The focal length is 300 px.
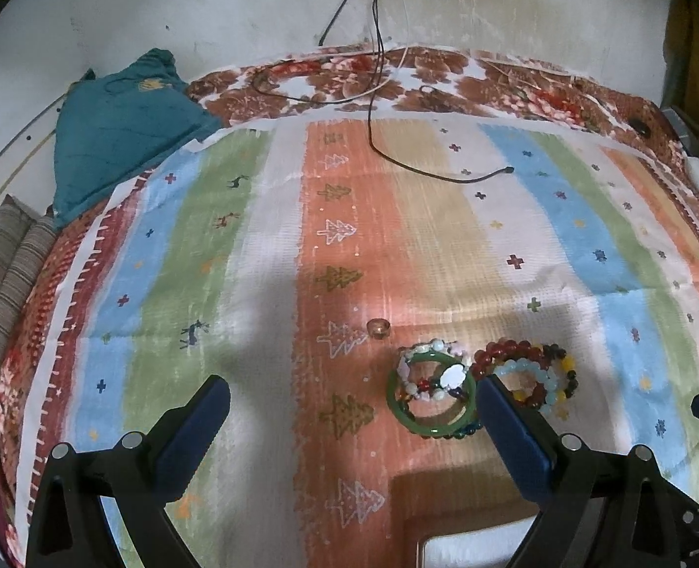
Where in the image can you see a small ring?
(378, 327)

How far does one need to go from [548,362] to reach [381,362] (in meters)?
0.159

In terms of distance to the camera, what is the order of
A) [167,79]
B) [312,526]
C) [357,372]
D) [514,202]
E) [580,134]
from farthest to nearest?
[167,79] > [580,134] > [514,202] > [357,372] > [312,526]

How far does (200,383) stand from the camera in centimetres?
23.9

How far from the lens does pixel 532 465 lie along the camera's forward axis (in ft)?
0.199

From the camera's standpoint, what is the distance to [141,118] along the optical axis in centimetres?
46.5

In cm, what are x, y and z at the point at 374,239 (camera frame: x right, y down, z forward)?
(2.7, -4.9, 32.5)

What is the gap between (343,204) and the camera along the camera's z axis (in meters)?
0.358

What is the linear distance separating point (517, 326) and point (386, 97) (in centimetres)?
53.6

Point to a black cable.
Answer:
(427, 172)

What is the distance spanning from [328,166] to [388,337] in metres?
0.266

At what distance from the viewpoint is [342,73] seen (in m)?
0.606

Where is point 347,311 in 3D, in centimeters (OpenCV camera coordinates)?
(-0.2, 2.5, 27.3)

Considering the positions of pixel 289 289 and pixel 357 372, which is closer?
pixel 357 372

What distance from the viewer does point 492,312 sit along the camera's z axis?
0.265m

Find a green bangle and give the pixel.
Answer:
[431,429]

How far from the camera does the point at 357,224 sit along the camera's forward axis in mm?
338

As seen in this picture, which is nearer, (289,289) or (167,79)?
(289,289)

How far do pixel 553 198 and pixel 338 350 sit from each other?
375 mm

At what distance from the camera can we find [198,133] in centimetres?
50.2

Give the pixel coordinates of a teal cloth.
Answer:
(117, 123)
